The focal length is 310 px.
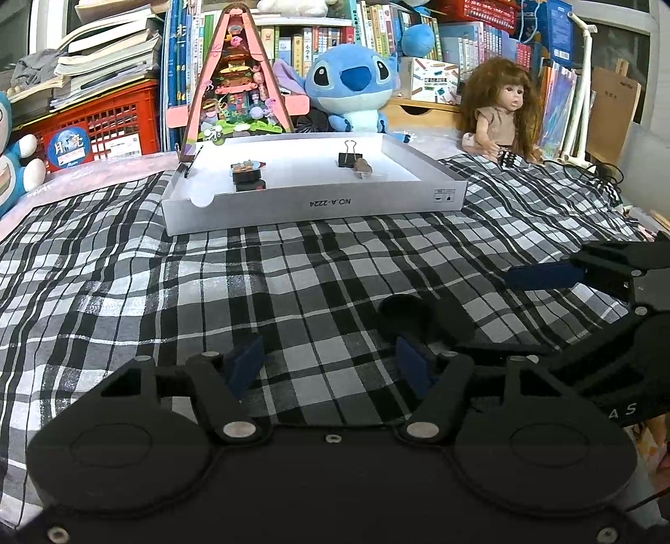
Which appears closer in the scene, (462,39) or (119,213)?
(119,213)

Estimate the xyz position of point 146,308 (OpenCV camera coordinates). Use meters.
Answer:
(-0.122, 0.029, 0.177)

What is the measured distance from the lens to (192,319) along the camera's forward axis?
0.571 feet

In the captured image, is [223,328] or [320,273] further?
[320,273]

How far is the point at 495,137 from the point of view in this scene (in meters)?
0.536

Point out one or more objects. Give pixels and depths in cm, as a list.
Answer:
- white tray [314, 205]: 26.7 cm
- blue plush [356, 90]: 41.9 cm
- doll [501, 113]: 51.2 cm
- pink triangular toy house [239, 80]: 38.4 cm
- black binder clip [351, 158]: 40.2 cm
- red crate [96, 126]: 38.9 cm

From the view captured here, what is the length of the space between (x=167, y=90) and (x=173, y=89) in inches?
0.40

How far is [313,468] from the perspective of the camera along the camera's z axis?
0.158 feet

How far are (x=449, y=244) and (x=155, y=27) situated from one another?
55.8 cm

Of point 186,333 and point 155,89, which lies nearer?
point 186,333

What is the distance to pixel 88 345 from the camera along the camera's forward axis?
0.456 feet

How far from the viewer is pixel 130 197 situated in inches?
11.96

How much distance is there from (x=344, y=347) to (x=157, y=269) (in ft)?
0.475

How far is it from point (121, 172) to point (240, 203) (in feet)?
0.968

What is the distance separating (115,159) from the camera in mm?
429

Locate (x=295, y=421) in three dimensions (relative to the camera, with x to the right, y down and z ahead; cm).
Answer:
(-1.7, 7.1, 12.8)

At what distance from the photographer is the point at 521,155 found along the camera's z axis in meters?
0.541

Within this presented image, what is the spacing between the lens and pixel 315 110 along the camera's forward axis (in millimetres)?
519
